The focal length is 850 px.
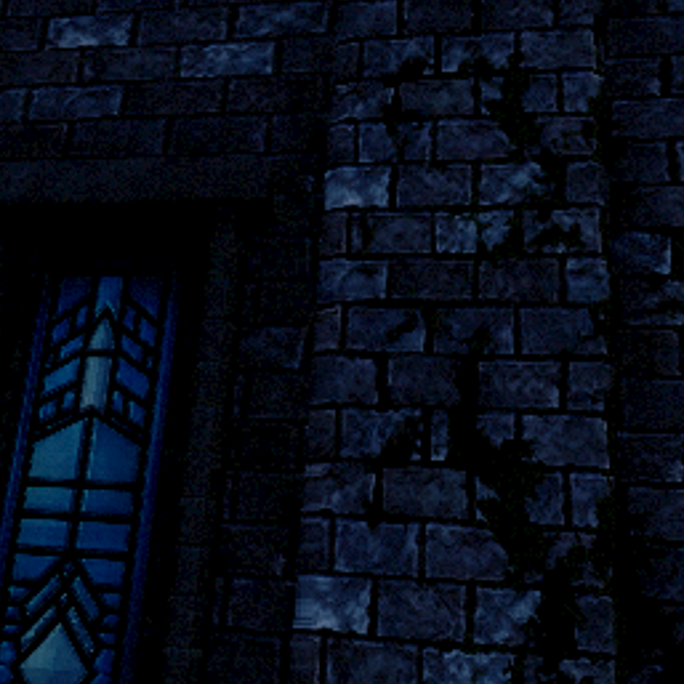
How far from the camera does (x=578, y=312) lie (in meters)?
2.92

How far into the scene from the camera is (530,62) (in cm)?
329

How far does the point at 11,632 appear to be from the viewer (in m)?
3.02

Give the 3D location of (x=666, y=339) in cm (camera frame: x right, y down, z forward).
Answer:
(111, 0, 307)

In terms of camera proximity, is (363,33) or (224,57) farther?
(224,57)

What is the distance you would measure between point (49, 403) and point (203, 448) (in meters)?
0.80

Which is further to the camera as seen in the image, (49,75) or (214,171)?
(49,75)

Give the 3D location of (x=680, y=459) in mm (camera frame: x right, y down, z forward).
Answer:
(1105, 397, 2916)

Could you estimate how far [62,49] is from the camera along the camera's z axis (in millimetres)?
3828

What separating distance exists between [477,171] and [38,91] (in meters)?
2.00

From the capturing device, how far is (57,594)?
3.06m

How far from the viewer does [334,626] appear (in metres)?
2.63

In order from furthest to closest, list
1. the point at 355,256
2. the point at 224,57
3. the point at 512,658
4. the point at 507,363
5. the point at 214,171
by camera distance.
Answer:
the point at 224,57
the point at 214,171
the point at 355,256
the point at 507,363
the point at 512,658

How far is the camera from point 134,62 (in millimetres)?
3758

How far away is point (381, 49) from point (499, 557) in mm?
1964

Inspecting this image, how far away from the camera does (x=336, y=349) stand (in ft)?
9.70

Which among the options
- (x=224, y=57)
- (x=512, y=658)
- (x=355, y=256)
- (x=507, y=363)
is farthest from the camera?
(x=224, y=57)

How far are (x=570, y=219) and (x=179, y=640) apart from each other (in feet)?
6.41

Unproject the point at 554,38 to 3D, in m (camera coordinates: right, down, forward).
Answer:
(0.77, -1.11, 3.32)

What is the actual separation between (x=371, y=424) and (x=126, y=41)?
7.07ft

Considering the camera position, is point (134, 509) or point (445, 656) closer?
point (445, 656)

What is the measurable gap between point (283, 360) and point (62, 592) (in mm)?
1201

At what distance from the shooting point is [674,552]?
2810mm
